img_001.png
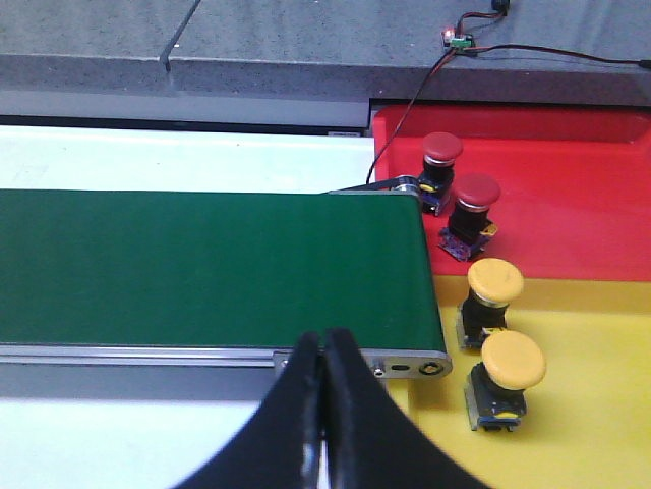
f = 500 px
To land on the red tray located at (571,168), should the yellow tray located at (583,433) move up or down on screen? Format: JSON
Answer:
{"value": "up"}
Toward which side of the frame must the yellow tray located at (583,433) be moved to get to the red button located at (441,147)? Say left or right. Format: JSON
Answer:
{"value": "left"}
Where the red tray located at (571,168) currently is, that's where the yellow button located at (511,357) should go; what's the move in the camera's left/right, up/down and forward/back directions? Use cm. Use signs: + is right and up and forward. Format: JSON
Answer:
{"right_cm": 15.7, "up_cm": 14.5, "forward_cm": 24.7}
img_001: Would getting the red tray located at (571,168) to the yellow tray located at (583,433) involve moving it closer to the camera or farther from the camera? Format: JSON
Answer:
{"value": "closer"}
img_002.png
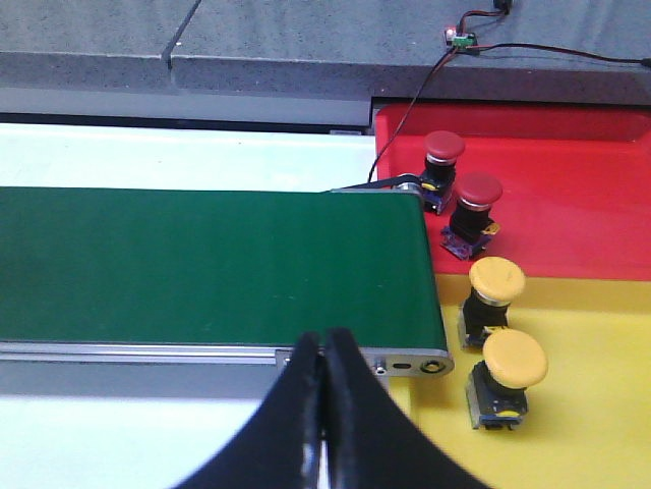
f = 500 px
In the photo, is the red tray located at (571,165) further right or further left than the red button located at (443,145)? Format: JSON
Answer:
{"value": "right"}
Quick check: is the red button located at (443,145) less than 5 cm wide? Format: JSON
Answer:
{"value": true}
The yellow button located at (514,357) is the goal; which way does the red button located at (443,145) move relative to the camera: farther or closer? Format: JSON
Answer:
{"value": "closer"}
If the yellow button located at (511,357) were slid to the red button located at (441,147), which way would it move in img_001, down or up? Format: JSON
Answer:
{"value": "up"}
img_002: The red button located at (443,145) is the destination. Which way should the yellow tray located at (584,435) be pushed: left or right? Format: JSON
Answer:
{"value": "left"}
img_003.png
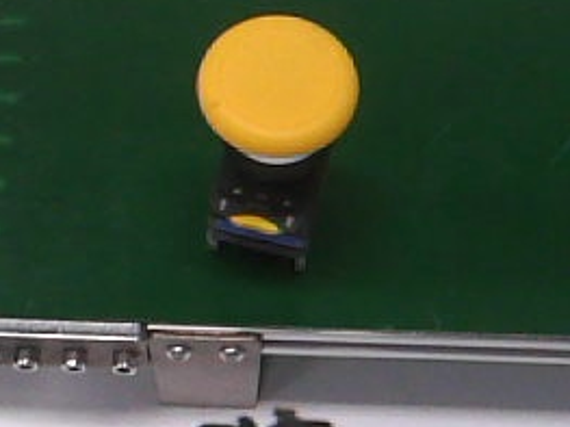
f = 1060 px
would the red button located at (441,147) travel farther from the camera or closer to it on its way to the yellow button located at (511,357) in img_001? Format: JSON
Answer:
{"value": "closer"}
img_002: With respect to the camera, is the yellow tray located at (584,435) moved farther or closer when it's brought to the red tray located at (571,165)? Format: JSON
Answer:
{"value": "farther"}
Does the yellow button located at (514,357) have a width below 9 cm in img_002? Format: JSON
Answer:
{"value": true}
